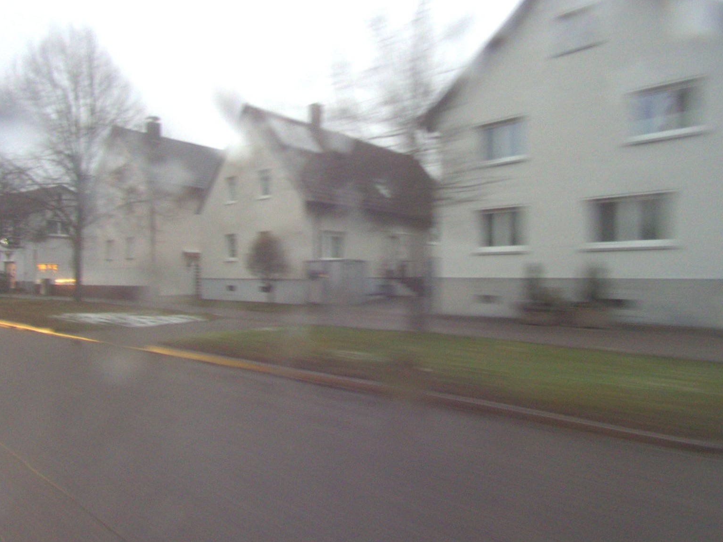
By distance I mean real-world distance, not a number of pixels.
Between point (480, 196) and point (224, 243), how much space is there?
13.5 metres

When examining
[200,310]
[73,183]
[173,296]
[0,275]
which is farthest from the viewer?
[0,275]

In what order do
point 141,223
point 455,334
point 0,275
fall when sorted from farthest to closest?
point 0,275 > point 141,223 > point 455,334

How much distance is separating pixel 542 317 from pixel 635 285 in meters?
2.44

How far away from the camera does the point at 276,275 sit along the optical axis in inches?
834

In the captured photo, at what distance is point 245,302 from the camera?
21.6m

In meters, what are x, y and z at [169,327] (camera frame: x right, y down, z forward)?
(-5.37, 1.54, 12.85)

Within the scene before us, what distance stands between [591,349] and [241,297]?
17405 mm

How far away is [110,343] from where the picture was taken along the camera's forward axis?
10287mm

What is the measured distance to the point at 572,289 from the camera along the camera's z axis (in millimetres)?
13528

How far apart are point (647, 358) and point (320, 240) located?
595 inches

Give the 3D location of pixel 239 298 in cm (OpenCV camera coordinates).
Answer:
(-605, 133, 2290)

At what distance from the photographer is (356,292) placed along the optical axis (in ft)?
75.6

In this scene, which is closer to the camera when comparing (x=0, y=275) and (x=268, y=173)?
(x=268, y=173)

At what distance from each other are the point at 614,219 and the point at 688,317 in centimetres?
287

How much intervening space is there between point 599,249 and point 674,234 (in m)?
1.68

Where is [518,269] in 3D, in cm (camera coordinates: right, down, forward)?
(467, -4, 1458)

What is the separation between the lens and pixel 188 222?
95.2 feet

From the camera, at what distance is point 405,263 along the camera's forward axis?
2595 centimetres

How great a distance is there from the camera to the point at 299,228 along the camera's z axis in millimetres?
20449

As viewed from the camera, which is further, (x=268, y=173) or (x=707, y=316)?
(x=268, y=173)

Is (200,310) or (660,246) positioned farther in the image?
(200,310)

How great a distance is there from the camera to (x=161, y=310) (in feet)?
55.6
